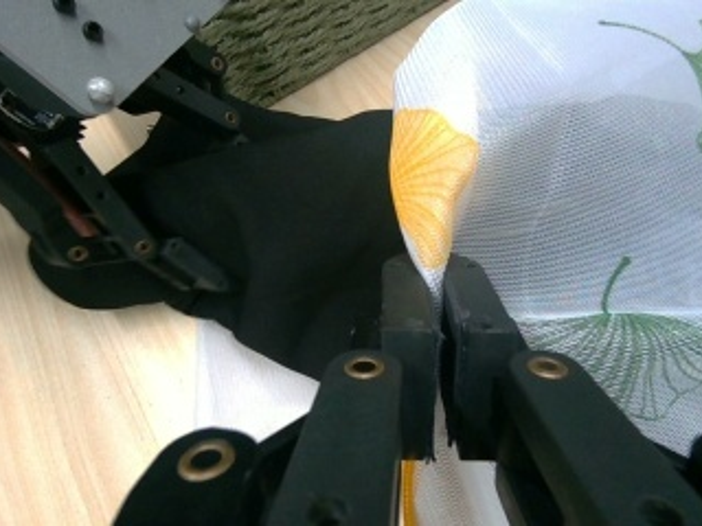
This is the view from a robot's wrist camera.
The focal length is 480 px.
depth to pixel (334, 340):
20.8 cm
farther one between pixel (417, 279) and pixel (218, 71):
pixel (218, 71)
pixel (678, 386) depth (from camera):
17.2 cm
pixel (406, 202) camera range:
11.9 cm
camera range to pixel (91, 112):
11.8 cm
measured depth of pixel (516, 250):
17.2 cm
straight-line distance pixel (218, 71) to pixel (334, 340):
12.8 cm
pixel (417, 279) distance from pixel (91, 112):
8.7 cm
